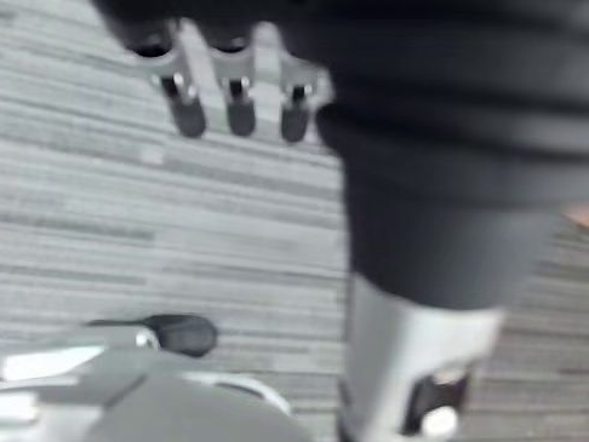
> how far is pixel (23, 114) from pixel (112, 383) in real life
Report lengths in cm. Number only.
53.9
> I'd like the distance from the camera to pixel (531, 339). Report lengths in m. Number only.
0.798
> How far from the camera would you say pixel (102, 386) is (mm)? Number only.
146
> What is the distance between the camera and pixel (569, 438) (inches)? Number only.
31.5
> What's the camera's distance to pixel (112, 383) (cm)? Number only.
14.9
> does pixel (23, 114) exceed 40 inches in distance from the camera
no
